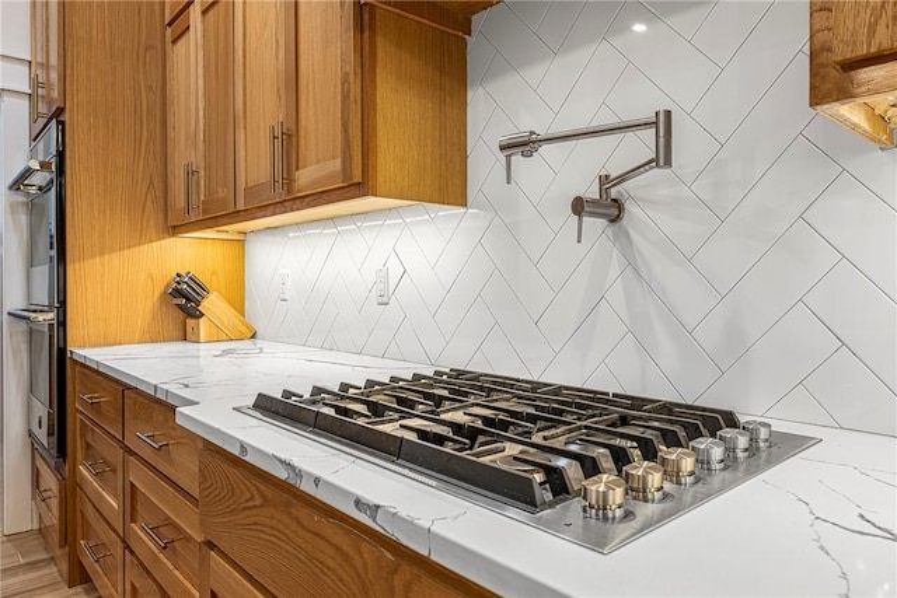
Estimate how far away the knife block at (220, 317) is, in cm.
255.7
